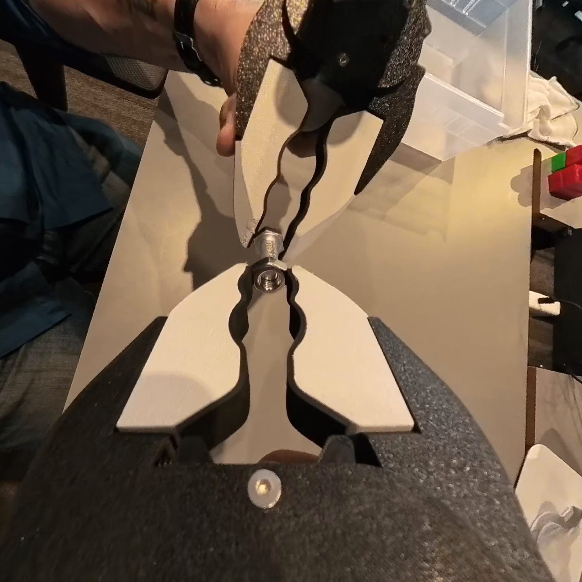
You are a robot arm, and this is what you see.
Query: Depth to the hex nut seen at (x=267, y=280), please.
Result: 13.7cm
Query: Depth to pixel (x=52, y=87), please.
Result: 40.0cm
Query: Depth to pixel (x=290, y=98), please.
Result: 14.2cm
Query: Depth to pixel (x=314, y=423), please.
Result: 7.2cm
